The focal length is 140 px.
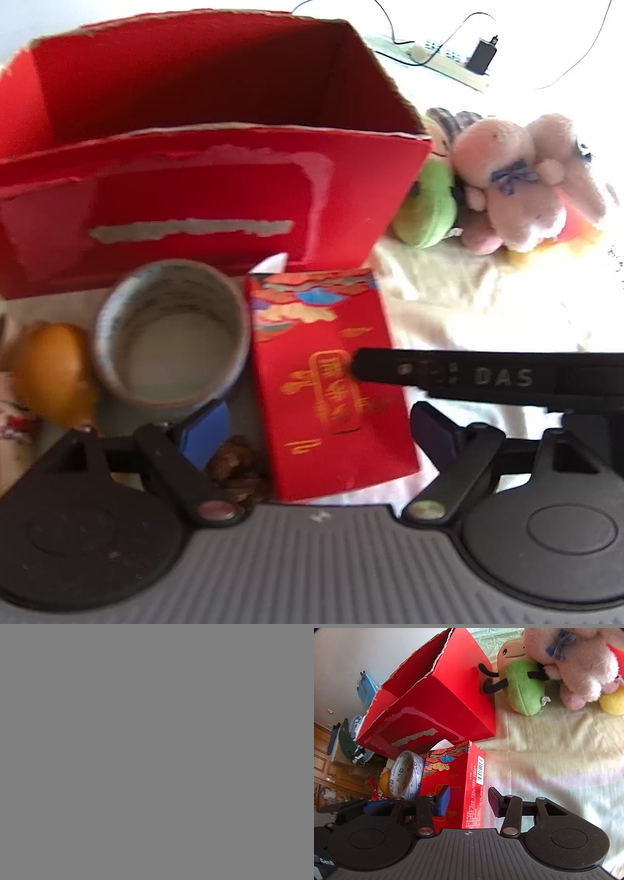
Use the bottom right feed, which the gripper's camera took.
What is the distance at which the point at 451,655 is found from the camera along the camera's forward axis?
14.1cm

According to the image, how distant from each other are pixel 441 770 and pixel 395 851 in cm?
14.0

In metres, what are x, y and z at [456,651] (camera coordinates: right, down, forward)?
(-0.017, -0.132, 0.153)

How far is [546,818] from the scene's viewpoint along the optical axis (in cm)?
6.0

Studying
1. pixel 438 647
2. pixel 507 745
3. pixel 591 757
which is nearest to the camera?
pixel 591 757

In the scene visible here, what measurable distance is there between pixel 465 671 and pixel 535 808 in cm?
17.1

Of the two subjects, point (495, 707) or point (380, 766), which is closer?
point (495, 707)

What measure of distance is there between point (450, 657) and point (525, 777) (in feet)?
0.546

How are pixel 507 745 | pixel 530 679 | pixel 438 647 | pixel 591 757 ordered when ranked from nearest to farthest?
pixel 591 757 → pixel 530 679 → pixel 507 745 → pixel 438 647

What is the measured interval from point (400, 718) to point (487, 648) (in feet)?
1.034

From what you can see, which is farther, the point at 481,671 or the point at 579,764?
the point at 481,671

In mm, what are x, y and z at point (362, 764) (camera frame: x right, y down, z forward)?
(-705, 73, 761)

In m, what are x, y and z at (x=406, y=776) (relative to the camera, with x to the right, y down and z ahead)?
(-0.115, 0.042, 0.245)

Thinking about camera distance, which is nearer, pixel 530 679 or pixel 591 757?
pixel 591 757

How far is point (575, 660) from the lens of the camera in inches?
3.33

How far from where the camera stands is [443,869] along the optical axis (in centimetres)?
3.5

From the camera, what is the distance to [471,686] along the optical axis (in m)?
0.173

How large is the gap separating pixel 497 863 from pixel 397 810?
60 mm

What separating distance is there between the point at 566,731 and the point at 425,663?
12.63 inches

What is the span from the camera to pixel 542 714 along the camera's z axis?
0.175 metres

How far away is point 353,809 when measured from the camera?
0.154m

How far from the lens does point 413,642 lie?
52.0 centimetres

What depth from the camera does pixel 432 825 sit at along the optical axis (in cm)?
6.0
